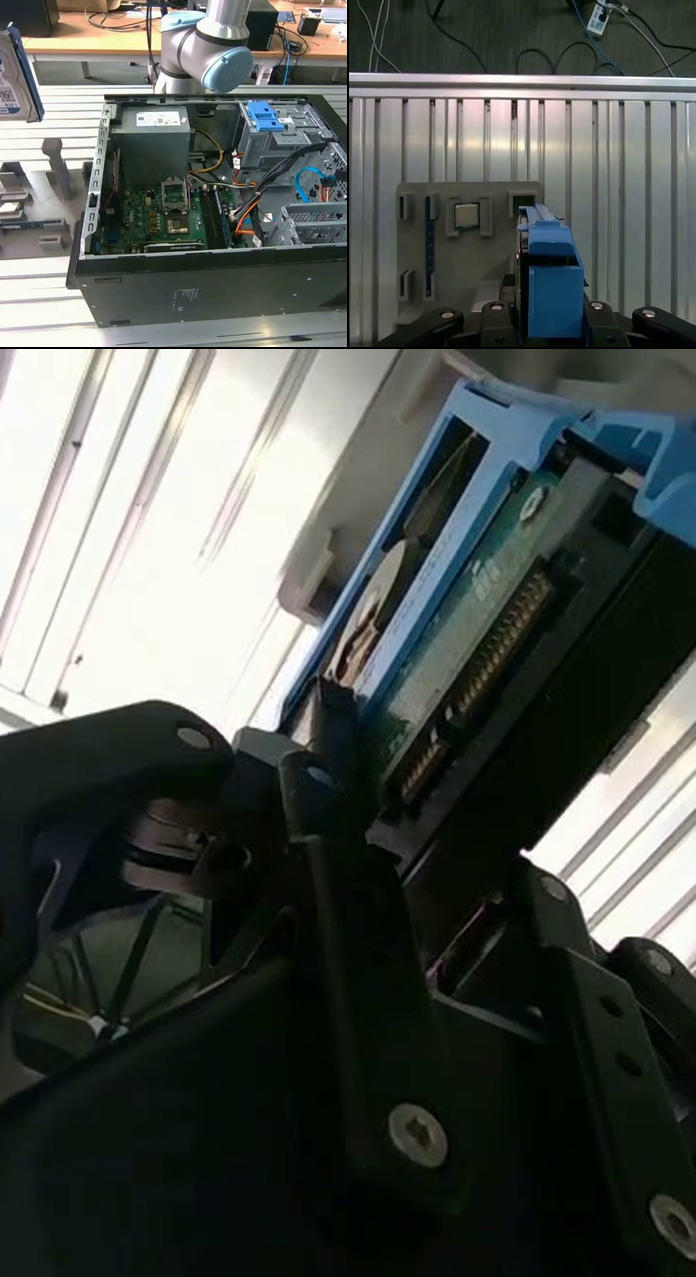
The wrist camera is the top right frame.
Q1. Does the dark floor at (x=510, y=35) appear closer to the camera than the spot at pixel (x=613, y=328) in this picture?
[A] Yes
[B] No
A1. B

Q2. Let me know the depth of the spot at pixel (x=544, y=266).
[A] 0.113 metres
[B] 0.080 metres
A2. A

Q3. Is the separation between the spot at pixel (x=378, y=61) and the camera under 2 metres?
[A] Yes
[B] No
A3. A

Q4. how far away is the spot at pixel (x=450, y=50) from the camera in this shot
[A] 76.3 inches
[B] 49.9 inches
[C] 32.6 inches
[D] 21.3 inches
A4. B

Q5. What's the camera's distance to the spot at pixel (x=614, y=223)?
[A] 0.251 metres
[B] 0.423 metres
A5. B

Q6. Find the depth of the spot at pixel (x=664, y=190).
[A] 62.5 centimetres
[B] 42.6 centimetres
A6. B

